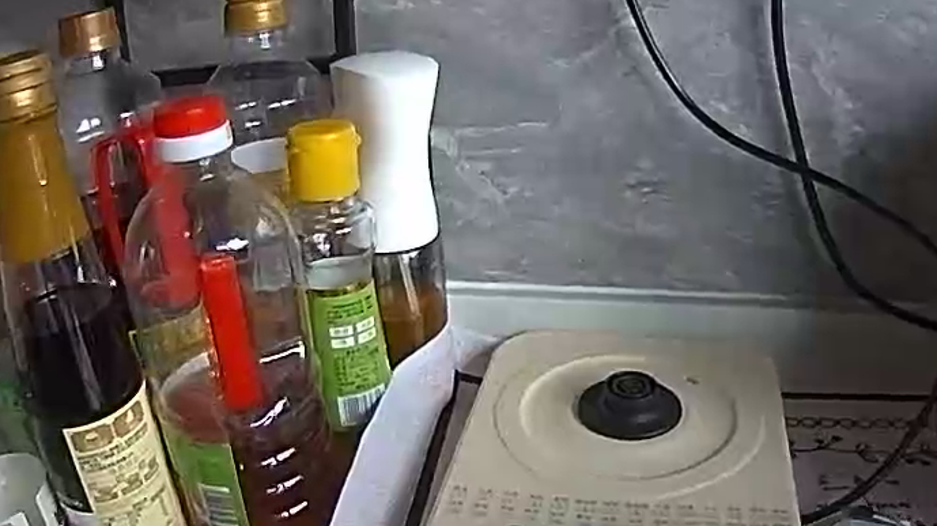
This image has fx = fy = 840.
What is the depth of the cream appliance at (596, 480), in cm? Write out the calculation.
Real size ≈ 17.2 cm
Edge pixels: (447, 468), (795, 497)
Size in the image = √((795 − 447)² + (497 − 468)²) = 349 px
Distance from the camera = focal length × real size ÷ size in the image = 840 × 17.2 ÷ 349 = 41.4 cm
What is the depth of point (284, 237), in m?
0.335
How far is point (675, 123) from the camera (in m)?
0.477
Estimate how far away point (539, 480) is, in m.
0.402
